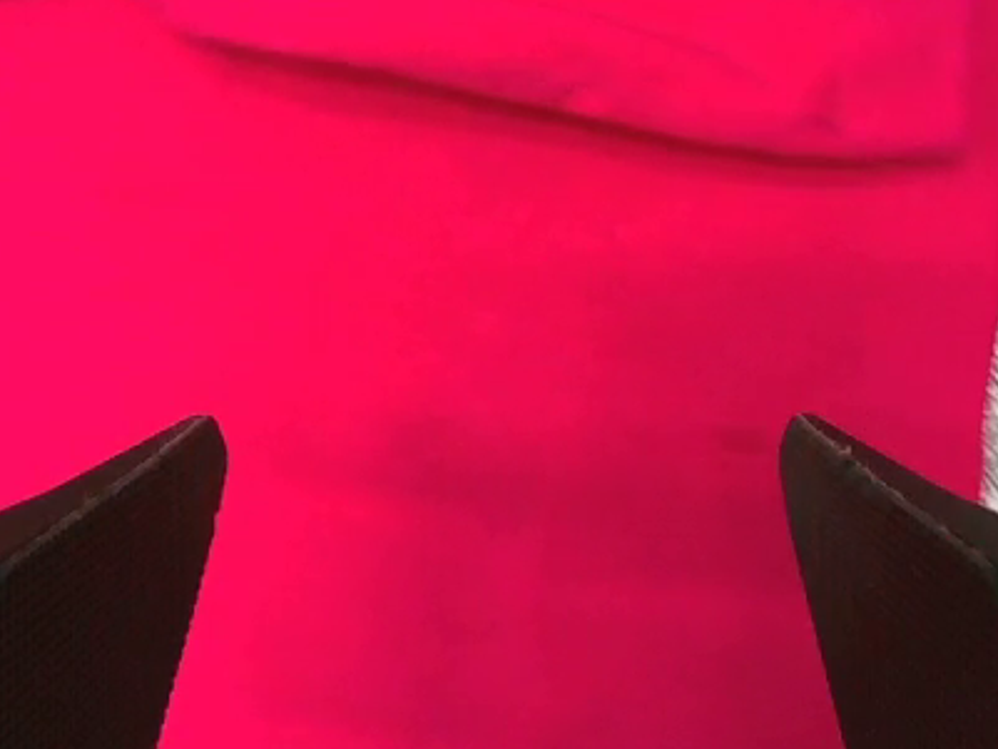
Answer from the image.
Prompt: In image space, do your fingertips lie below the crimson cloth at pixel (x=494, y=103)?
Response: yes

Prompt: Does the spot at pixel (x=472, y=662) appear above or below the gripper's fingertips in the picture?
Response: below

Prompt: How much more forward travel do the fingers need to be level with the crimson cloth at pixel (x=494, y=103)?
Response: 8.1 centimetres

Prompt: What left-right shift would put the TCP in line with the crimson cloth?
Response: left 0.2 centimetres

